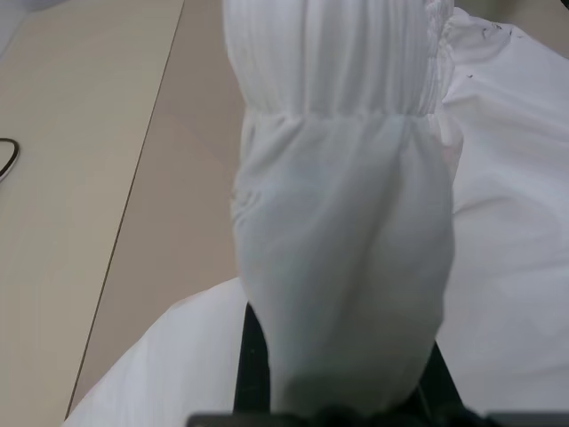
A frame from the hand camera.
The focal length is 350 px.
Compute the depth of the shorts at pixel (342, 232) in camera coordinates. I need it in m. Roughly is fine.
0.07 m
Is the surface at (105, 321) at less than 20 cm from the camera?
No
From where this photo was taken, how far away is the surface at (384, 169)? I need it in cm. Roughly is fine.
7 cm
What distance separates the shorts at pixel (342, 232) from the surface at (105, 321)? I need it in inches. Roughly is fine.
10 in
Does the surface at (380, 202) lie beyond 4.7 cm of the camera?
Yes
